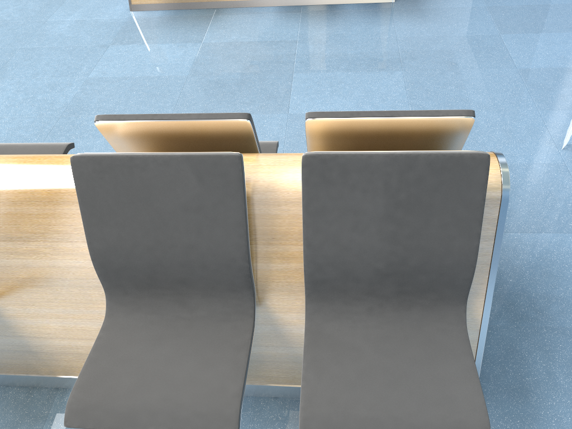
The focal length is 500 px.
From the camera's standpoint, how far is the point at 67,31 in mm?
4133

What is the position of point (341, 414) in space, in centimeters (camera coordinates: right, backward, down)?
(15, -131, 53)

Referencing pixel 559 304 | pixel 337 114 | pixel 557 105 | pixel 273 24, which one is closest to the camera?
pixel 337 114

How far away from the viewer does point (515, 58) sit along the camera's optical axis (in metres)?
3.34

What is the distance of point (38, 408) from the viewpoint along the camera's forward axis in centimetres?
181

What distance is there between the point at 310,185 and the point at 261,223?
0.73 feet

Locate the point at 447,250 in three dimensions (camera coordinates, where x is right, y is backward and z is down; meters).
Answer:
(0.45, -1.39, 0.10)

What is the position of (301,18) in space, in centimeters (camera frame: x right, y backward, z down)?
(12, -401, -159)

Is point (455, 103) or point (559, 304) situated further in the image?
point (455, 103)

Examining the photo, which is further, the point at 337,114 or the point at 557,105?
the point at 557,105

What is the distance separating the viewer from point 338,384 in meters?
1.38

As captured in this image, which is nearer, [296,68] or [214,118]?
[214,118]

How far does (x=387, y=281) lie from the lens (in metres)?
1.47

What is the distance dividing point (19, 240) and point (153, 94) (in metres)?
1.94

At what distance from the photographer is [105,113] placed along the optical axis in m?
3.20

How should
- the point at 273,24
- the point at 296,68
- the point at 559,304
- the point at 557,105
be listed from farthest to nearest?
the point at 273,24
the point at 296,68
the point at 557,105
the point at 559,304

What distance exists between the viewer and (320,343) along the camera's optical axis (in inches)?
58.8

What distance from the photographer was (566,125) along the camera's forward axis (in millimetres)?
2790

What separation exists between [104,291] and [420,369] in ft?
3.39

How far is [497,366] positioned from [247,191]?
1.14 m

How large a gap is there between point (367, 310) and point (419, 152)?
0.53 metres

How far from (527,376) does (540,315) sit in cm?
29

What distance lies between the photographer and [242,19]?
13.4 ft
